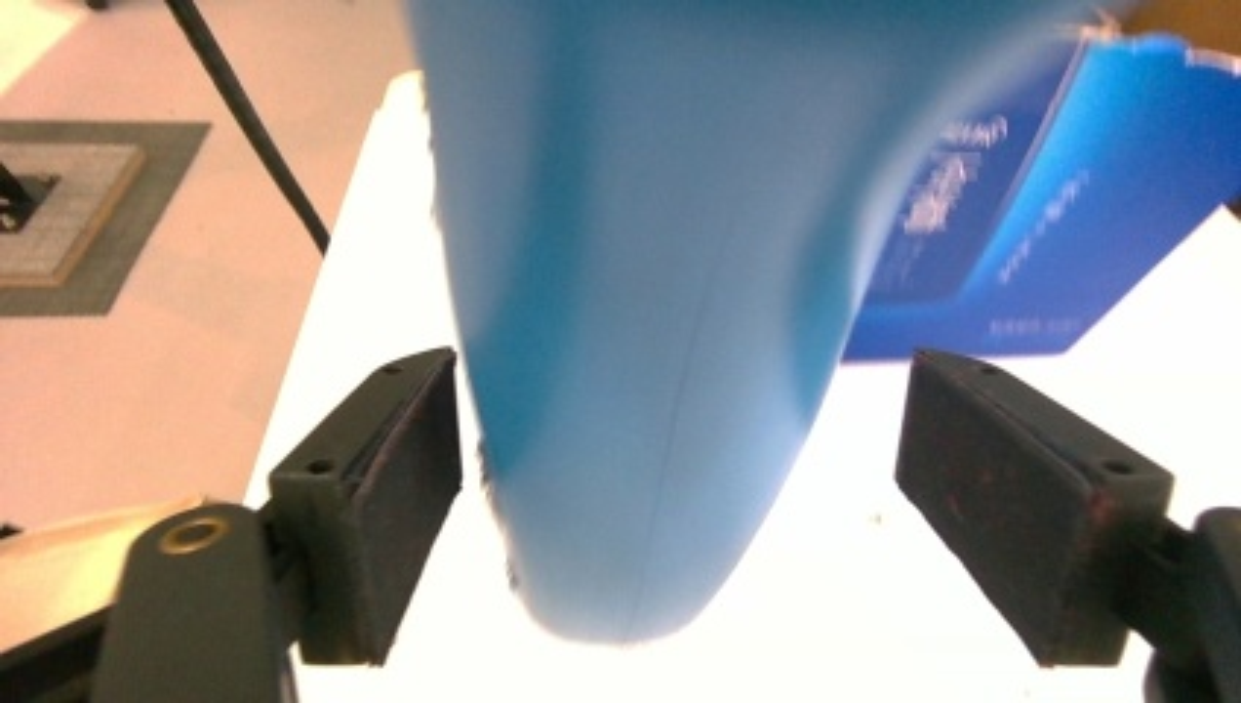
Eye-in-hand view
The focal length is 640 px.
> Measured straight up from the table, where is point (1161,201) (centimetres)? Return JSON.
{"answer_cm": 12.9}
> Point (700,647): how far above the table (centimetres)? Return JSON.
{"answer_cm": 0.0}
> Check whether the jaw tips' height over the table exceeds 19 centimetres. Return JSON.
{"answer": false}
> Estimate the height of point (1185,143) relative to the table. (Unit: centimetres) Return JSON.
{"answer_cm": 15.2}
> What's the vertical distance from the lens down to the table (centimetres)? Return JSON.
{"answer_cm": 24.0}
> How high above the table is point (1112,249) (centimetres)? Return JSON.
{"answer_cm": 10.5}
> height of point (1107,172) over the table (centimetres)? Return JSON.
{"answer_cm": 13.8}
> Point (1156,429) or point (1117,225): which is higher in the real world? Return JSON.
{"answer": "point (1117,225)"}
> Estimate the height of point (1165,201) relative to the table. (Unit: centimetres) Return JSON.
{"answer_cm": 13.0}
